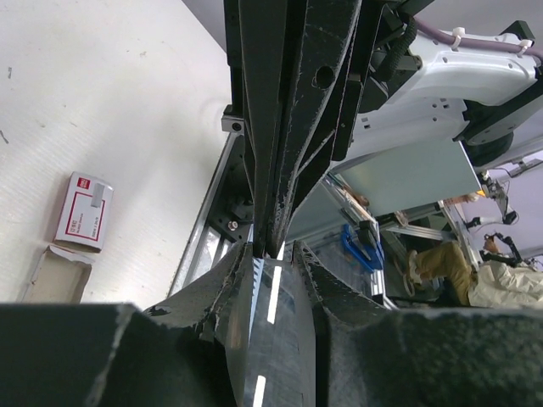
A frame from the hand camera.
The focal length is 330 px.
If you measured from the camera, would the spot at pixel [528, 242] or the spot at pixel [469, 19] be closer? -> spot at pixel [469, 19]
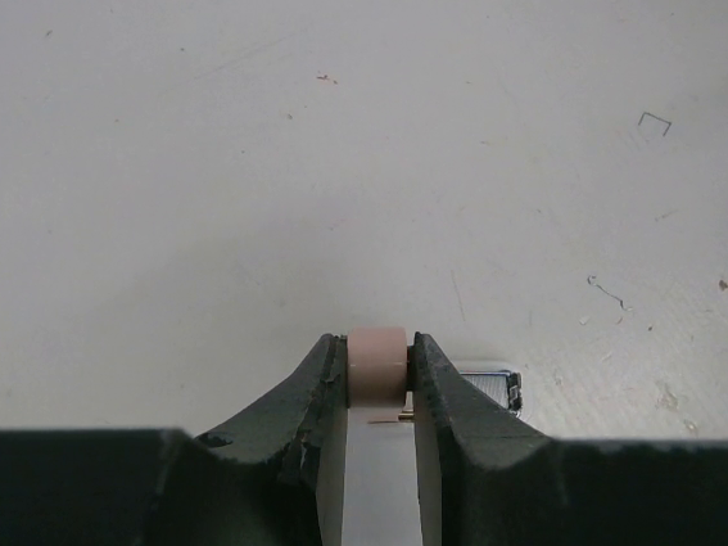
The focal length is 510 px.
If you measured from the camera, would the spot at pixel [709, 58] or the spot at pixel [709, 419] be closer? -> spot at pixel [709, 419]
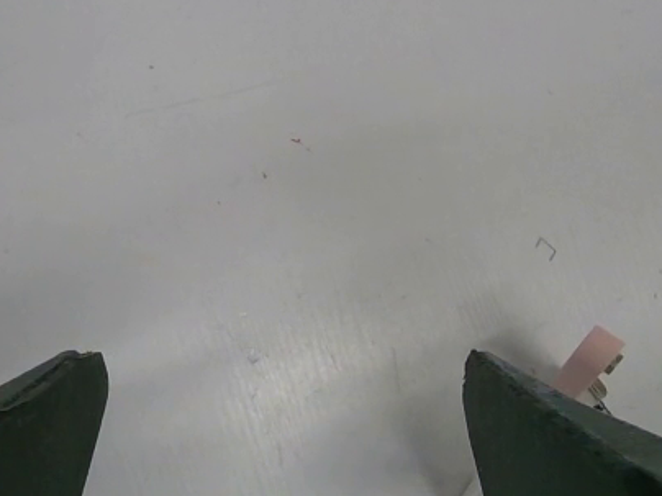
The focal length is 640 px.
If you measured from the camera, would the spot at pixel [487, 110] or the spot at pixel [20, 189] be closer? -> spot at pixel [20, 189]
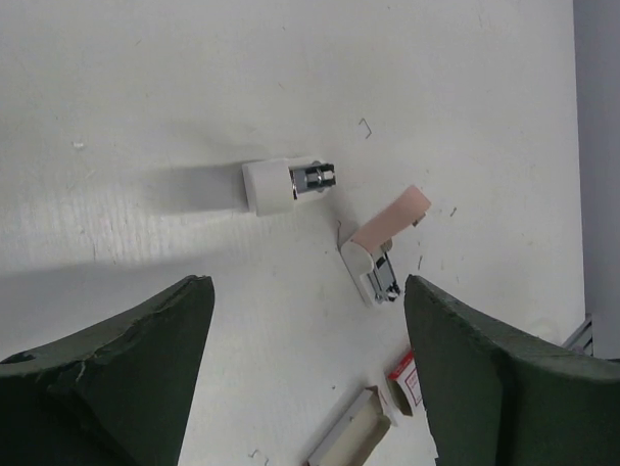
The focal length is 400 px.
If you measured from the camera, would the spot at pixel [237, 15] or the spot at pixel [559, 3] be closer? -> spot at pixel [237, 15]
